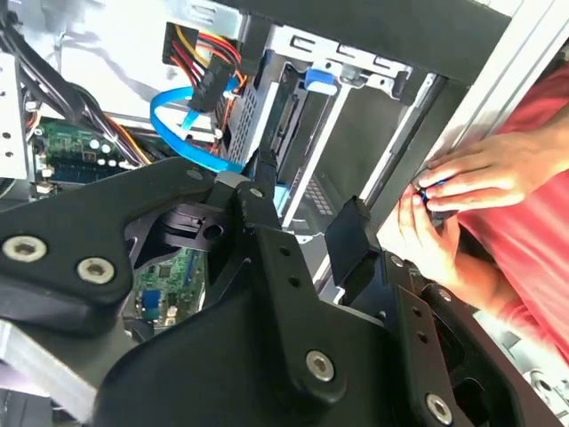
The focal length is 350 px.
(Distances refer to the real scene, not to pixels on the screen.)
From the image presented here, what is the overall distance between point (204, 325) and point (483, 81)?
46.7cm

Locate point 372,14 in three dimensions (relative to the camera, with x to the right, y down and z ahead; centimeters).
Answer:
(4.0, -8.9, 15.8)

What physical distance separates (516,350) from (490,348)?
2.55 m

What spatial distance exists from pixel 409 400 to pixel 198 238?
68mm

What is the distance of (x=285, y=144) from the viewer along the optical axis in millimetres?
213

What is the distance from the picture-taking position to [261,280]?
7.9cm

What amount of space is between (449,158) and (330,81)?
325 millimetres

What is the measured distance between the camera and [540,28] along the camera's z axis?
0.39 m

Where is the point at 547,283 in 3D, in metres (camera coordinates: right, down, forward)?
(0.451, 0.122, 0.595)

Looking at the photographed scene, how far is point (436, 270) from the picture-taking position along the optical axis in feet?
1.85

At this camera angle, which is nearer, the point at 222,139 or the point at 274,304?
the point at 274,304

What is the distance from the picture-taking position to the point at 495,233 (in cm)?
68.0

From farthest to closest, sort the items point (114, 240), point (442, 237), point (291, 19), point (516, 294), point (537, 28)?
1. point (516, 294)
2. point (442, 237)
3. point (537, 28)
4. point (291, 19)
5. point (114, 240)

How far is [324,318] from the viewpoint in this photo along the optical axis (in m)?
0.07

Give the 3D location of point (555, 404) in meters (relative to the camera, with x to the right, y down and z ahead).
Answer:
(1.435, 1.013, 1.841)

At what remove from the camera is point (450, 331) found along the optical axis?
0.10 m

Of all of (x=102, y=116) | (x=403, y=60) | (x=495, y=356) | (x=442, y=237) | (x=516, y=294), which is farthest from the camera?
(x=516, y=294)

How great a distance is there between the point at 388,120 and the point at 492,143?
259 millimetres

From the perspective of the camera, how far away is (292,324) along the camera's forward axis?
68 millimetres

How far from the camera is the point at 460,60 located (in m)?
0.18

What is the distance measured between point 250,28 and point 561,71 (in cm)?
74.8

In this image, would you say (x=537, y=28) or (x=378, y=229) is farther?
(x=537, y=28)

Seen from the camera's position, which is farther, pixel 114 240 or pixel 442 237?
pixel 442 237
